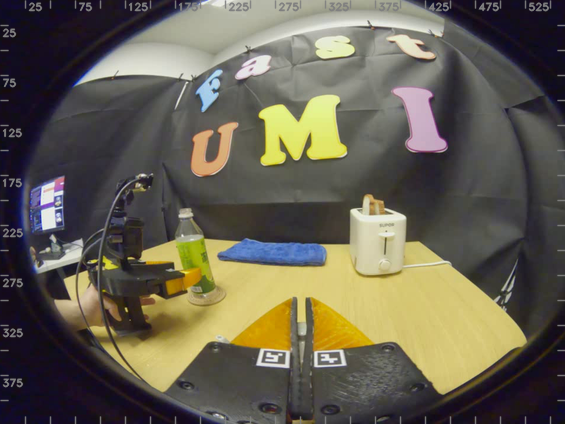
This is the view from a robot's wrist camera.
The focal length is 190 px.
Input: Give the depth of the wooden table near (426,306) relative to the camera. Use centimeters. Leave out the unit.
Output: 22.1
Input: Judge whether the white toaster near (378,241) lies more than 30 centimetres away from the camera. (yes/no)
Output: yes
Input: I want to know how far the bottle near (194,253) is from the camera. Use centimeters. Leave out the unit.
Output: 32.2
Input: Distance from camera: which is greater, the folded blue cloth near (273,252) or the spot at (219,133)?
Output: spot at (219,133)
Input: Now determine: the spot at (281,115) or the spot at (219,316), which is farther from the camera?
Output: spot at (281,115)
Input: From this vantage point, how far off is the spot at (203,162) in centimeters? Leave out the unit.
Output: 86.7
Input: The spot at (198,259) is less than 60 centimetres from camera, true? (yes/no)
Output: yes
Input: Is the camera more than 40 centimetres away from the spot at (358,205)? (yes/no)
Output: yes
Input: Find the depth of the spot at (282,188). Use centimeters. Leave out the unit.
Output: 71.3
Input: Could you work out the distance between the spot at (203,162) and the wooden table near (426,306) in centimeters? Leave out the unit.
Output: 104.3
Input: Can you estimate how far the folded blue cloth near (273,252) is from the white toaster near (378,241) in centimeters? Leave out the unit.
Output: 32.5
